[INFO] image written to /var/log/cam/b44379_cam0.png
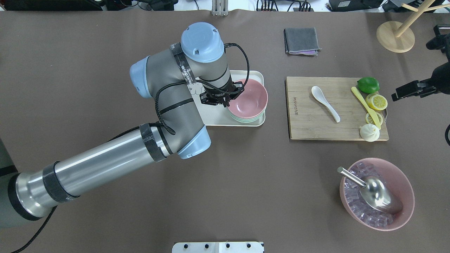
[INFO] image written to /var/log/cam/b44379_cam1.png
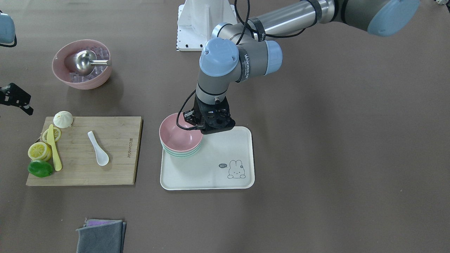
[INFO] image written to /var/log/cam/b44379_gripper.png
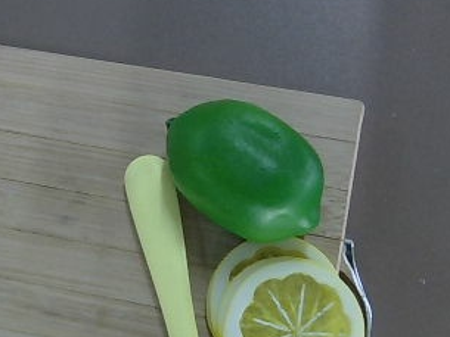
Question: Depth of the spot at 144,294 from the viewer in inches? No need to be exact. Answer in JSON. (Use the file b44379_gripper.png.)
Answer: {"value_in": 12}

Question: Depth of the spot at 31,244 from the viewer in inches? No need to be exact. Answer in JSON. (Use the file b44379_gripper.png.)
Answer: {"value_in": 12}

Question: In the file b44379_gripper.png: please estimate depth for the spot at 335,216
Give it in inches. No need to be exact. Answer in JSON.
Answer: {"value_in": 12}

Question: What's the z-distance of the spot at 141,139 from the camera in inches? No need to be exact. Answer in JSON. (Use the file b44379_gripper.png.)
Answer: {"value_in": 12}

